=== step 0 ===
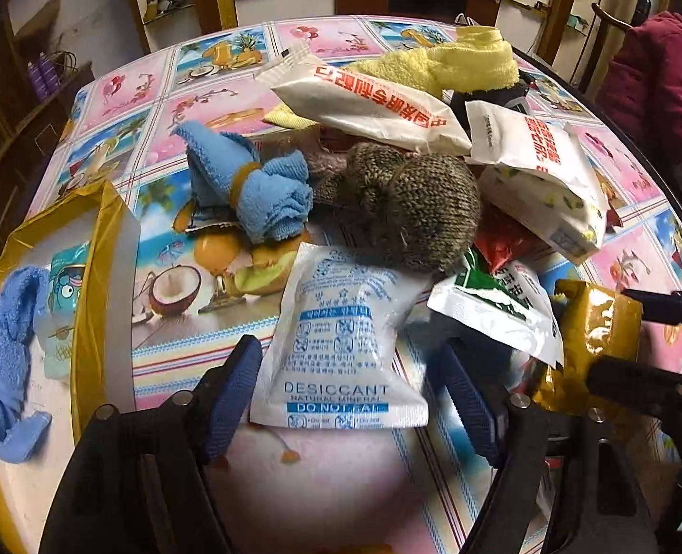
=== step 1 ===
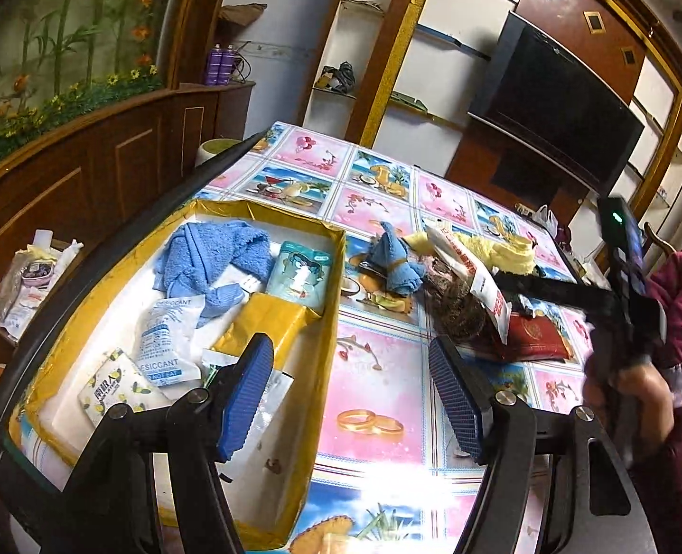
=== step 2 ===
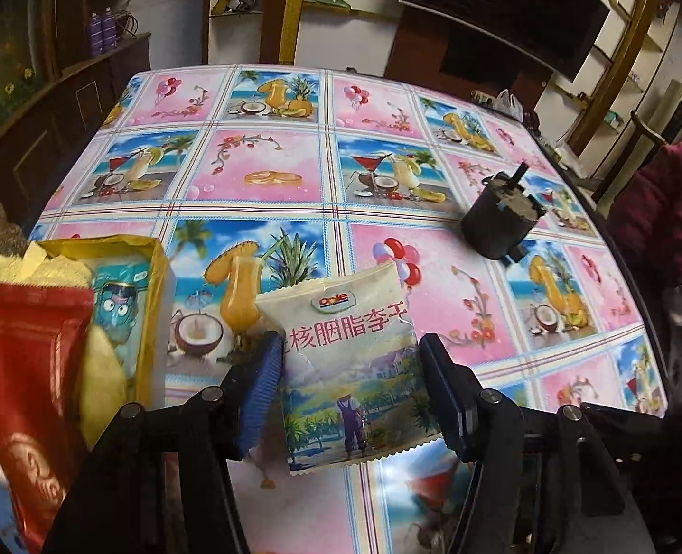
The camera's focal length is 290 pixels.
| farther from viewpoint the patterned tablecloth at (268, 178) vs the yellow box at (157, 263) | patterned tablecloth |
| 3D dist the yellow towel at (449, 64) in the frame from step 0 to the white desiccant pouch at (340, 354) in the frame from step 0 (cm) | 17.9 |
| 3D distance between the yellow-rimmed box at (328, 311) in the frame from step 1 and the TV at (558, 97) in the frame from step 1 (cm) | 176.6 |
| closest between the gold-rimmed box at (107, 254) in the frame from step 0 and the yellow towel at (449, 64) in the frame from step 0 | gold-rimmed box |
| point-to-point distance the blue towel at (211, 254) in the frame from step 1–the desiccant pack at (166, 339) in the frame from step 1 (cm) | 8.8 |
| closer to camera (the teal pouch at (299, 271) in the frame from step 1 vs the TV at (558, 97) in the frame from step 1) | teal pouch |
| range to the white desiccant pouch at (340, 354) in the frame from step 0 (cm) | 10.2 |
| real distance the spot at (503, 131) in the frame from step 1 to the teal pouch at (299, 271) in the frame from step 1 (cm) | 155.8 |
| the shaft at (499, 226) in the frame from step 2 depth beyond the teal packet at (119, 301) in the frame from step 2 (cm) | 7.7 |
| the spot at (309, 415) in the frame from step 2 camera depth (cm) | 10.3 |
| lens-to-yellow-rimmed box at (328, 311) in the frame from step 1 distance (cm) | 23.5 |
